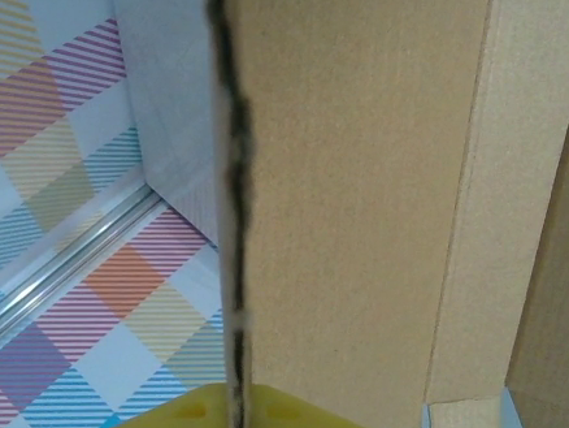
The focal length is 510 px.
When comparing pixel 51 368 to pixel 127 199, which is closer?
pixel 51 368

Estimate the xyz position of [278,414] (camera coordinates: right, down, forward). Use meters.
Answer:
(-0.001, 0.031, 0.079)

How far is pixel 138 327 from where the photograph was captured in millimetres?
703

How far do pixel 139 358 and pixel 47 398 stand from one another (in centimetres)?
13.0

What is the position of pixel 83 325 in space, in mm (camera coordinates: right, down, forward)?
(-283, 158, 692)

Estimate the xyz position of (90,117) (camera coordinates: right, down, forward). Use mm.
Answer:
(-224, -111, 568)

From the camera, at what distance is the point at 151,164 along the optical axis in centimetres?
68.5

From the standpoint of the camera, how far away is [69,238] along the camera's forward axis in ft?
2.309

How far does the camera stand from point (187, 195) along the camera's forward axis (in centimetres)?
66.6

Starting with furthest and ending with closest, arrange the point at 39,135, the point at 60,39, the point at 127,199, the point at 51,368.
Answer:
the point at 127,199 → the point at 51,368 → the point at 39,135 → the point at 60,39

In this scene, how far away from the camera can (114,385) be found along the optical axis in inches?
26.03

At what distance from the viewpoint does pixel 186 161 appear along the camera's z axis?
0.598 meters

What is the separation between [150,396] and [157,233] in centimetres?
24.3

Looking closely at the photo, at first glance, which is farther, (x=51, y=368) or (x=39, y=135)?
(x=51, y=368)

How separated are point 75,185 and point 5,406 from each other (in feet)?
0.998

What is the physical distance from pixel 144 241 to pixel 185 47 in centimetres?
39.8

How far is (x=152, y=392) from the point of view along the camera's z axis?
0.665 meters

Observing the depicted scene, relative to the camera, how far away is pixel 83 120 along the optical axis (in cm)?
56.3

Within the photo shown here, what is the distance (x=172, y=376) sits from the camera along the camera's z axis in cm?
67.9

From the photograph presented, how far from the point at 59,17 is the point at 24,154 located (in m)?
0.157

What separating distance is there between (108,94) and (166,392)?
0.392m

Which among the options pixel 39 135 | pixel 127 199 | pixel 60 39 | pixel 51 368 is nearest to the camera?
pixel 60 39
